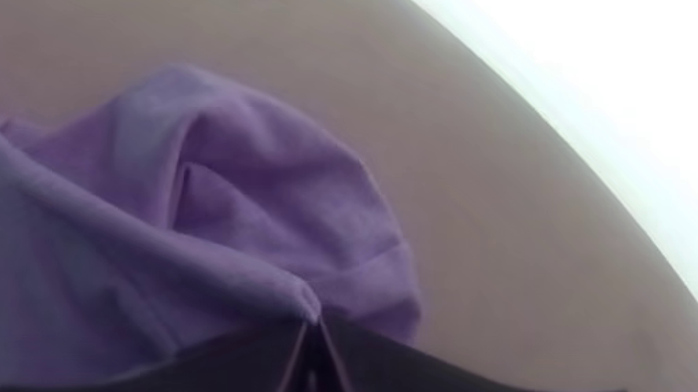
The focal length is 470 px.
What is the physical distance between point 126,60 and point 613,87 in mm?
228

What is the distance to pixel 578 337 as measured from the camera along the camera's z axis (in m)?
0.171

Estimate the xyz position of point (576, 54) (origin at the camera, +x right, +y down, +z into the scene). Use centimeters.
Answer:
(11.3, -7.0, 20.6)

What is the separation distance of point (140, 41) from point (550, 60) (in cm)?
18.5

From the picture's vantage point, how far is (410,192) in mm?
177

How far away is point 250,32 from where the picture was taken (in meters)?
0.186

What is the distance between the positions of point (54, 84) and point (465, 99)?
0.176 meters

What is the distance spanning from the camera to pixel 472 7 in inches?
8.04

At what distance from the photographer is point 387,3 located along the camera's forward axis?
19.7cm

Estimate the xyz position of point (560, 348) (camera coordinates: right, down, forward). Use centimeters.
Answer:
(8.6, 6.1, 16.9)

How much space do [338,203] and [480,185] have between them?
6.6 centimetres

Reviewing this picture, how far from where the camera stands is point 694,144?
8.12 inches

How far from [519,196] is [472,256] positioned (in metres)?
0.033

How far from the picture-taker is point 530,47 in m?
0.203

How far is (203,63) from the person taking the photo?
0.180 m

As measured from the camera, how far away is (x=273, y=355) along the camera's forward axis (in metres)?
0.071

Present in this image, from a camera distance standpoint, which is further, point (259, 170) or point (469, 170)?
point (469, 170)

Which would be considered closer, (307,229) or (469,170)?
(307,229)

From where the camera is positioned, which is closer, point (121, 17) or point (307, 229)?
point (307, 229)

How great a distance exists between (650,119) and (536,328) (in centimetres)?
12.6

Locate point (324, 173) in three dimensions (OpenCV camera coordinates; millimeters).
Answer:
(-8, -7, 146)
